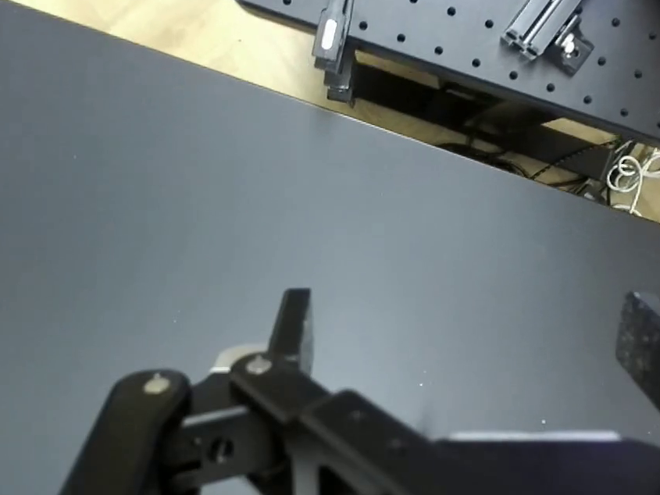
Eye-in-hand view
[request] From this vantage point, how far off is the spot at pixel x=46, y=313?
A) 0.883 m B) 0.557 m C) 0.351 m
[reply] B
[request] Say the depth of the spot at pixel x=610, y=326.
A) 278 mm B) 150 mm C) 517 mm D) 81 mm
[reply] C
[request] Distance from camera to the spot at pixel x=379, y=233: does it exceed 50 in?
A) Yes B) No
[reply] B
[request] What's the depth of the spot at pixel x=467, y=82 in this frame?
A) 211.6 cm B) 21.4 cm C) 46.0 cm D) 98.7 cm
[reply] C
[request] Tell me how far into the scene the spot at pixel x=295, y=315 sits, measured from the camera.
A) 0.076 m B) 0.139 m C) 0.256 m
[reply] B
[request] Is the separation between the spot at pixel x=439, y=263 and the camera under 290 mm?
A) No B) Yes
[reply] A
